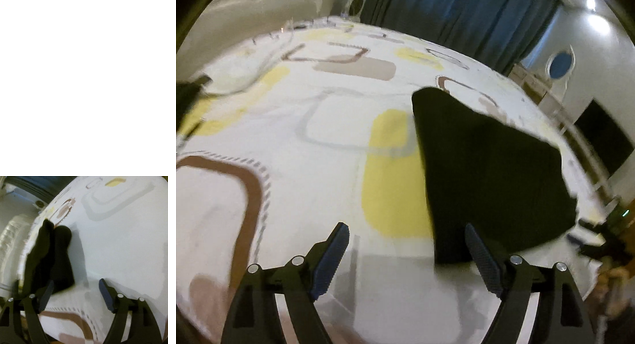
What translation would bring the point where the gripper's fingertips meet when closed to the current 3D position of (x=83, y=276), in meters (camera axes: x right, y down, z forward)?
(0.010, -0.007, 0.016)

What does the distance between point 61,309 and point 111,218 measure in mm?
225

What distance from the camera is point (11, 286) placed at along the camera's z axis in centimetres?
67.8

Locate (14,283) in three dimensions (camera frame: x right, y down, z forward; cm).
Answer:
(-79.4, 27.2, 61.6)

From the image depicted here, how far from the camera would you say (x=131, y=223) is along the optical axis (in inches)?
4.33

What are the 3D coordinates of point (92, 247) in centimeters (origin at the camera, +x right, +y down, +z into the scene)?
(1.6, -2.4, 15.3)

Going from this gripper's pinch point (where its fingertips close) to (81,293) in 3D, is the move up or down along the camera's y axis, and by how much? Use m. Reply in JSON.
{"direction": "down", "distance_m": 0.023}

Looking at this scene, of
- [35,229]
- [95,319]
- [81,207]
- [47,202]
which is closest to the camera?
[95,319]

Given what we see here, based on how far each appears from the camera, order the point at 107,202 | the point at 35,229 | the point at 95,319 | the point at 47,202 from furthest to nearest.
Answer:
1. the point at 47,202
2. the point at 35,229
3. the point at 107,202
4. the point at 95,319

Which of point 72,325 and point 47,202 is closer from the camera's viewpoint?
point 72,325

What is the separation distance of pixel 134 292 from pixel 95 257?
0.09 m

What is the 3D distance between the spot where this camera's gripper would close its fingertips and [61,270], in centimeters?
3.7

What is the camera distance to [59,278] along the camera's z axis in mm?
136

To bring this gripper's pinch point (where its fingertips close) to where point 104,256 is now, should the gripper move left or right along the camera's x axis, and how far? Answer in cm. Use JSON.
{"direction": "right", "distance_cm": 4.4}

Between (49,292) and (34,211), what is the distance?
2700 millimetres

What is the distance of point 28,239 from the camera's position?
1.01m

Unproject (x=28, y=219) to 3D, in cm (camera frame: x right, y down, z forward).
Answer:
(-121.2, -91.5, 126.6)

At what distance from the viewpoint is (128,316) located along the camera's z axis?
7.2cm

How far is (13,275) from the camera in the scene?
29.48 inches

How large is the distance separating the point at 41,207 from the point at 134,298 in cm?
292.9

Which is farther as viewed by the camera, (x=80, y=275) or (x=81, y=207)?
(x=81, y=207)

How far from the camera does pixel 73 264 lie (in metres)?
0.17

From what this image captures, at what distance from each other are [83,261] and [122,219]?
0.12 metres

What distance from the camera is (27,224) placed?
119.7 centimetres

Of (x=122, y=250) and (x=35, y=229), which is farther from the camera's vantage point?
(x=35, y=229)

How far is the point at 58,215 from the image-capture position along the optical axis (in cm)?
36.8
